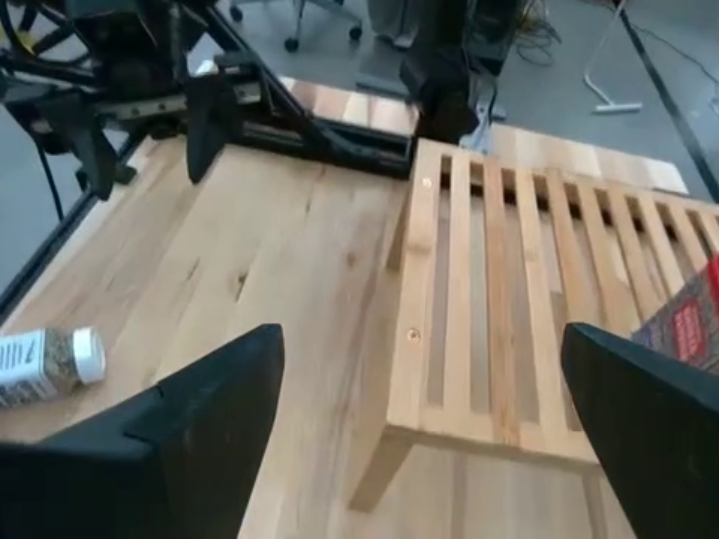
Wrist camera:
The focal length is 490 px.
### Would you say the surface at column 655, row 244 sits under 77 cm away from the camera?
Yes

### Please report the distance between the lens and the surface at column 35, row 108. Give it in centimetres.
34.3

### Figure out the depth difference between the surface at column 75, row 265 and the closer surface at column 629, row 235
Give it in centimetres.
11.2

